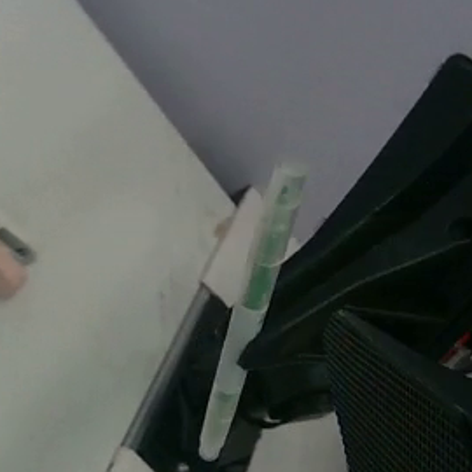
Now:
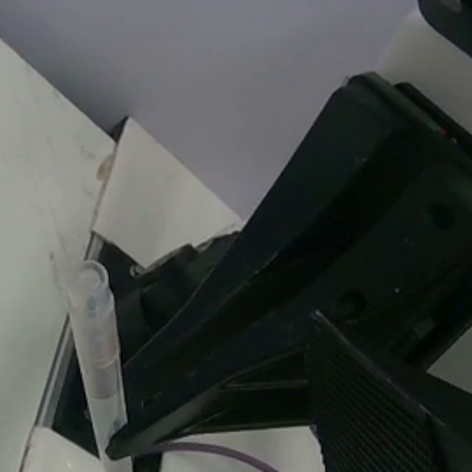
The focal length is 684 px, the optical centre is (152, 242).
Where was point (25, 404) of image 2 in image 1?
[114, 423]
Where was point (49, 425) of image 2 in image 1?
[135, 448]
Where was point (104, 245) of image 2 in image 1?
[210, 297]
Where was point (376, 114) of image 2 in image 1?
moved
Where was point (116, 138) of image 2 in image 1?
[236, 203]
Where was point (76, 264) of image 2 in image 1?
[182, 308]
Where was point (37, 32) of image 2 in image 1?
[182, 94]
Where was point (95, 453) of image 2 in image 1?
out of view
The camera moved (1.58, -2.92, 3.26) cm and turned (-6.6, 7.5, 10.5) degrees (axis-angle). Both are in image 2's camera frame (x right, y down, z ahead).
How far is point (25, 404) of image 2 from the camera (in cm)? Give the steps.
Match in image 1: (114, 423)
Lens distortion: small
Without the rotation = (114, 423) rotated by (6.6, -7.5, -10.5) degrees = (52, 355)
Parallax in y = 355 − 404 = -49 px
Pixels from centre = 355 − 242 = 113 px
Depth = (focal length × move down − pixels from centre × move ahead) ÷ parallax = (684 × (-2.92) − 113 × 3.26) ÷ (-49) = (-1997.28 − 368.38) ÷ (-49) = -2365.66 ÷ (-49) = 48.3 cm
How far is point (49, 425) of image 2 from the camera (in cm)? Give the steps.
Match in image 1: (135, 448)
Lens distortion: small
Without the rotation = (135, 448) rotated by (6.6, -7.5, -10.5) degrees = (77, 374)
Parallax in y = 374 − 425 = -51 px
Pixels from centre = 374 − 242 = 132 px
Depth = (focal length × move down − pixels from centre × move ahead) ÷ parallax = (684 × (-2.92) − 132 × 3.26) ÷ (-51) = (-1997.28 − 430.32) ÷ (-51) = -2427.6 ÷ (-51) = 47.6 cm
